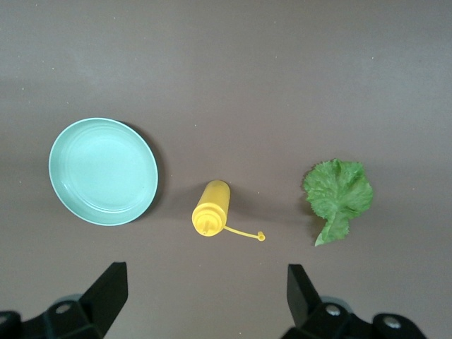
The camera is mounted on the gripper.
- When listing objects in order starting from the image's left edge, does the lettuce near x=337, y=192 come after or before the gripper?
- after
- If the gripper moved left, as seen from its wrist camera, would that carry it toward the lettuce near x=337, y=192?
- no
- If this picture were projected onto a screen, which side would the mint-green plate near x=102, y=171 be on for the audience in front: right or left?
- left
